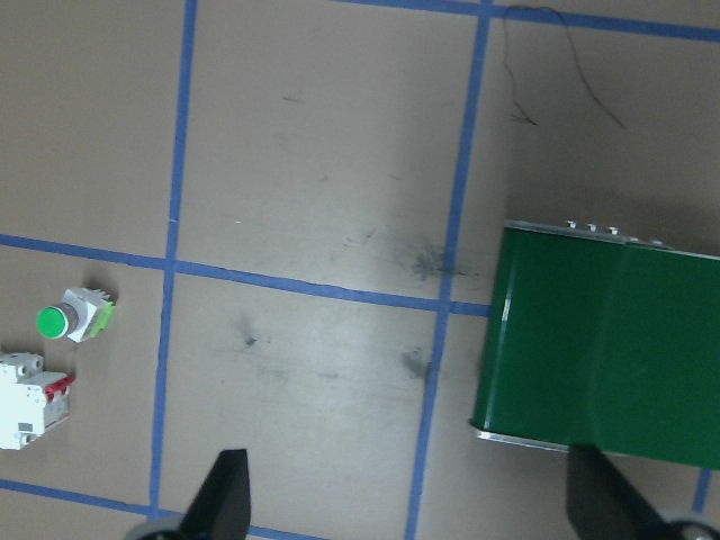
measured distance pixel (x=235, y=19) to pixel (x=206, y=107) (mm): 76
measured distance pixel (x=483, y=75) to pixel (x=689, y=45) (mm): 160
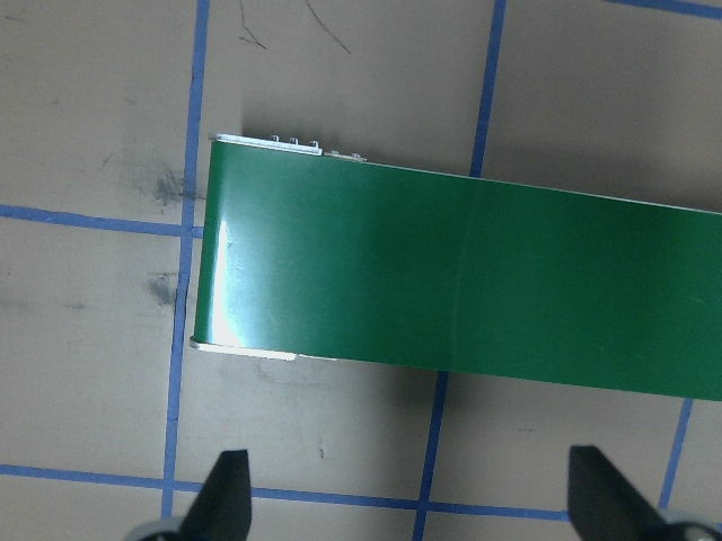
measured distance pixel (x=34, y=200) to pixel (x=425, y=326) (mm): 344
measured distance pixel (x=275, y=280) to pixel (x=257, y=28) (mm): 211
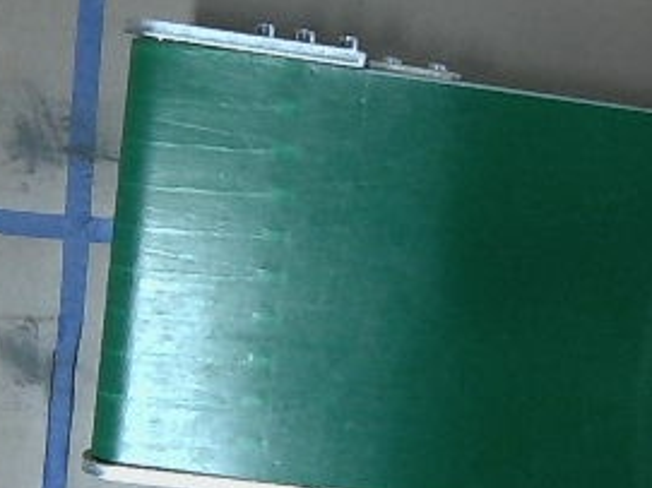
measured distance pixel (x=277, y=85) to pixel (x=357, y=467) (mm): 137
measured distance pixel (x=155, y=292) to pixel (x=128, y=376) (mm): 32
